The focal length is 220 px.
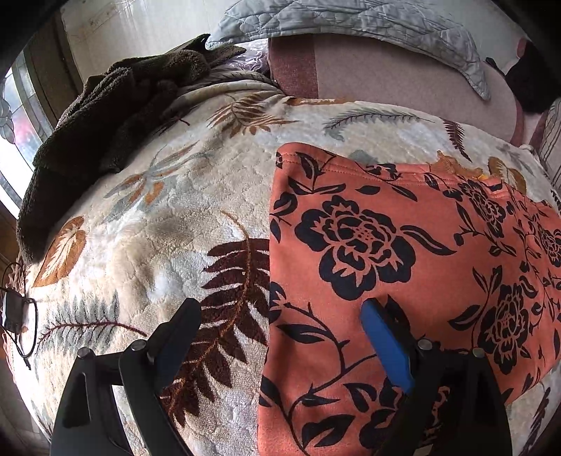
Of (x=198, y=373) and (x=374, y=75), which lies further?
(x=374, y=75)

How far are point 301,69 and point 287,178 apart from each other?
0.367m

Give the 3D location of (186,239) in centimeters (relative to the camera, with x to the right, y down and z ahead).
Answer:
(-8.0, -0.1, 17.1)

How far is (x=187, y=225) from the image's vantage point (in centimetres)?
18.1

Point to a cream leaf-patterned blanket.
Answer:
[147,224]

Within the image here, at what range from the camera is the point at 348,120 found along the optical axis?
286 millimetres

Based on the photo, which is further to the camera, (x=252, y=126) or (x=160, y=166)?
(x=252, y=126)

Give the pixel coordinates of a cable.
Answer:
(12, 315)

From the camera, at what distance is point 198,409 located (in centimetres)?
10.2

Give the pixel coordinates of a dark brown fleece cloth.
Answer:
(105,116)

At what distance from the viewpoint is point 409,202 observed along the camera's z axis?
0.149 meters

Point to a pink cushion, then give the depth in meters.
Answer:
[403, 77], 0.302 meters

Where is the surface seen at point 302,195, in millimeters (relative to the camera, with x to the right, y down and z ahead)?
(17, -34, 160)

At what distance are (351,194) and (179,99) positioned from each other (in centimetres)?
38.9

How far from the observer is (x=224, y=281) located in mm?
157

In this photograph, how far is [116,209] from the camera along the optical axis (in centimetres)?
21.3

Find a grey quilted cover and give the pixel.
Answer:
(350, 25)

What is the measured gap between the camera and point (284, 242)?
5.46 inches

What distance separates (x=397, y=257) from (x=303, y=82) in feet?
1.412

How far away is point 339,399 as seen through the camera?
8.8 cm

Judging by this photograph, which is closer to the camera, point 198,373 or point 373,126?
point 198,373

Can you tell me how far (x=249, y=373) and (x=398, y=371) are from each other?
0.309 ft
